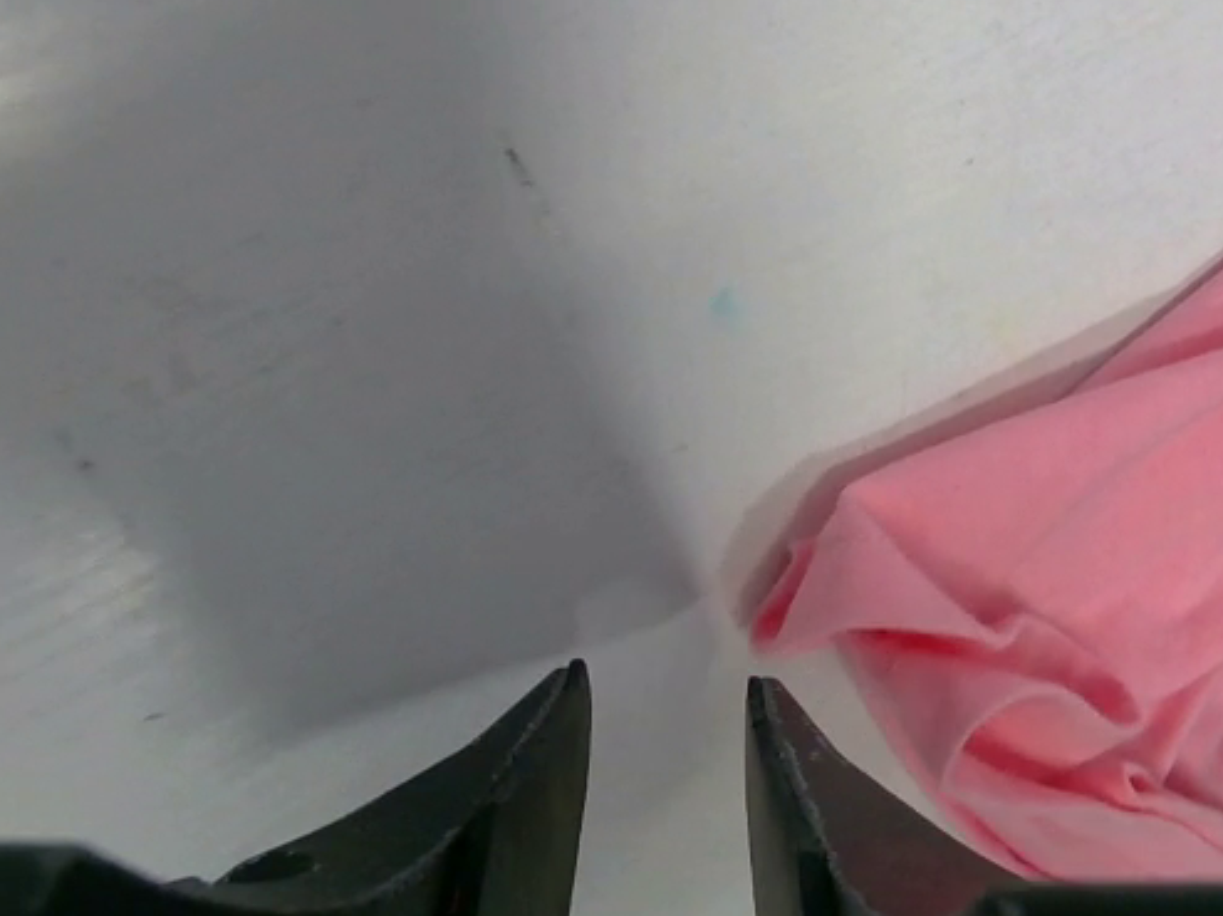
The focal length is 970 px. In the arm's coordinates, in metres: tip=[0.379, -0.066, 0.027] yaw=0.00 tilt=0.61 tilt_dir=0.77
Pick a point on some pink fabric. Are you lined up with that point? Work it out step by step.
Pink fabric: at (1117, 612)
Going straight down, the gripper lands at: (620, 639)
Error right in the image ≈ 0.111 m
Error up in the image ≈ -0.017 m (measured in the arm's xy plane; from this camera angle, the point appears above the landing spot)
Image right, in the arm's axes = (cos(yaw), sin(yaw)) = (cos(0.00), sin(0.00)) = (1.000, 0.000)
Image up, in the arm's axes = (-sin(yaw), cos(yaw)) = (0.000, 1.000)
Move = error right × image right + error up × image up = 0.111 × (1.000, 0.000) + (-0.017) × (0.000, 1.000) = (0.111, -0.017) m
New position = tip + move = (0.379, -0.066) + (0.111, -0.017) = (0.490, -0.083) m
Length of the move = √(0.111² + (-0.017)²) = 0.112 m
Lined up (within 0.02 m)? 0.112 ≥ 0.02, so no
